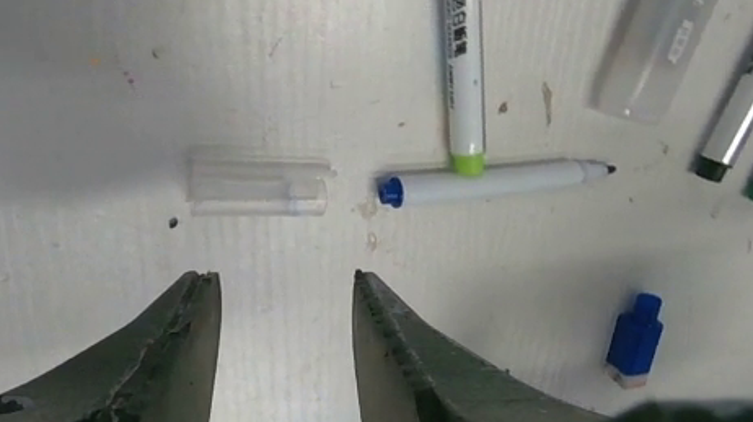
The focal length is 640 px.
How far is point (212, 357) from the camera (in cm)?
14.0
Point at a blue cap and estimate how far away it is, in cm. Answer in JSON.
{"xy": [636, 333], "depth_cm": 25.0}
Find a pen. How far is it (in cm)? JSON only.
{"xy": [463, 18], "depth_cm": 17.9}
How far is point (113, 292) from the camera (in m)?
0.195
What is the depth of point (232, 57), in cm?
17.7
